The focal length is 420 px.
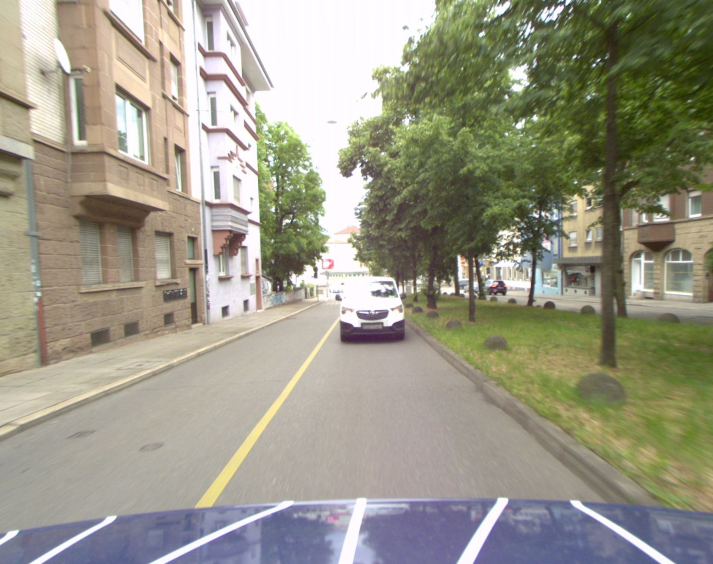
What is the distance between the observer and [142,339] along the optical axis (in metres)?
12.4

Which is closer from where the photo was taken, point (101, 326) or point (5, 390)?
point (5, 390)

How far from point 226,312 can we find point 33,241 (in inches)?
493

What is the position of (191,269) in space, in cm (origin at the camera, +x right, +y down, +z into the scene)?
(-661, -46, 1622)

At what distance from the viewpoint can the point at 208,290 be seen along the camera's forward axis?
1764cm

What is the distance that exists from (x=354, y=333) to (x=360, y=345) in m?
0.83

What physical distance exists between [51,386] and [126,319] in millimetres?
4432

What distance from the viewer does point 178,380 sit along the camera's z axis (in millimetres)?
8397

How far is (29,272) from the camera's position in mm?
8360

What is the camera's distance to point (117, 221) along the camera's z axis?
36.6 feet

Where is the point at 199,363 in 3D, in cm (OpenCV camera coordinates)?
(-400, 200, 1021)

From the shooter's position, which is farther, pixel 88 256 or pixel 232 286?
pixel 232 286

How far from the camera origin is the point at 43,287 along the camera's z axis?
8.72 m

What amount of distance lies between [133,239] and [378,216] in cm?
1126

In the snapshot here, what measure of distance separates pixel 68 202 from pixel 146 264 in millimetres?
3534

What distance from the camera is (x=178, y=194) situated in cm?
1506

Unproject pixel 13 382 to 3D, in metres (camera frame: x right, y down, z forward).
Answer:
(-6.56, 1.89, 7.81)

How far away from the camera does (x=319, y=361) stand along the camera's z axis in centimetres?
931

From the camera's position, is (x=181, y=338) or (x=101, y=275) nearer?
(x=101, y=275)

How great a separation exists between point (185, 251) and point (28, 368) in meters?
7.98

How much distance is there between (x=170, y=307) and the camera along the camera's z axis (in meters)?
14.4

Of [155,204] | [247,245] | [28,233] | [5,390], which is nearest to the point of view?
[5,390]

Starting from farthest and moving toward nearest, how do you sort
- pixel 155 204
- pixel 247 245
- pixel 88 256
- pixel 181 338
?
pixel 247 245 > pixel 181 338 > pixel 155 204 > pixel 88 256
